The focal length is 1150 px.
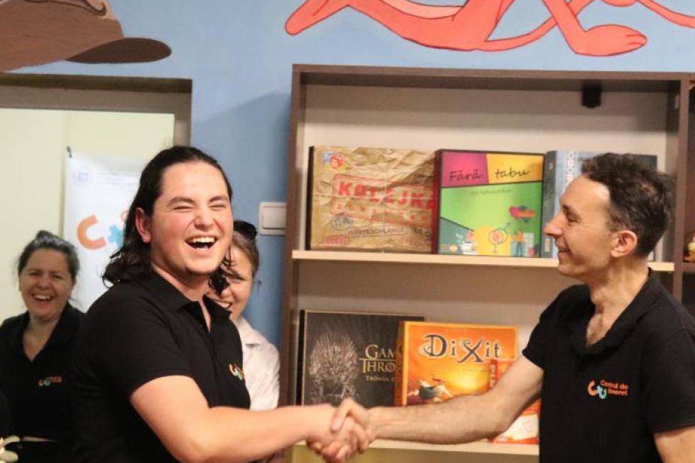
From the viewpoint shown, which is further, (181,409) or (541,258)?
(541,258)

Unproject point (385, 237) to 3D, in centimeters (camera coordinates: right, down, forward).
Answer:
(12, 2, 355)

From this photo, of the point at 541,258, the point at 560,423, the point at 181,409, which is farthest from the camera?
the point at 541,258

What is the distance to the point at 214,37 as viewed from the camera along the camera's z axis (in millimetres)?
3768

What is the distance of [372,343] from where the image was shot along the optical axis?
359cm

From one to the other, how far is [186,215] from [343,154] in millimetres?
1522

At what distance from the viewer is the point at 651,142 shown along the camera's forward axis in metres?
3.78

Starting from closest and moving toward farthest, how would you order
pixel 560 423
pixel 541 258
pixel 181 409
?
1. pixel 181 409
2. pixel 560 423
3. pixel 541 258

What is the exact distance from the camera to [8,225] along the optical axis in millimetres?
4271

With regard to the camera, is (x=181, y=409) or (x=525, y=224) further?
(x=525, y=224)

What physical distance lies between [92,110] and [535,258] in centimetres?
158

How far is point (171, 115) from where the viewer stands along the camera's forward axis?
13.0ft

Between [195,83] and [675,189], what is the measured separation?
60.3 inches

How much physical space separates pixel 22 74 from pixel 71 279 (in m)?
0.70

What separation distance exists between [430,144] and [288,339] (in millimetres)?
803

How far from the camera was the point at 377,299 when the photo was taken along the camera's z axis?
12.3 feet

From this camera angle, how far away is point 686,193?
3666 mm

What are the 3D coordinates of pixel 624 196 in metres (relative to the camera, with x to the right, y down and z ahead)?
(0.57, -0.07, 2.44)

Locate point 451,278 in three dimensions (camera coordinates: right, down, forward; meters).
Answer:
(0.34, 0.15, 3.77)

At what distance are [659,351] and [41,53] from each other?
234cm

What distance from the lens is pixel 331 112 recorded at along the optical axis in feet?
12.4

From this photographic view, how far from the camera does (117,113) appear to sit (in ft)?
13.0

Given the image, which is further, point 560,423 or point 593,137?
point 593,137
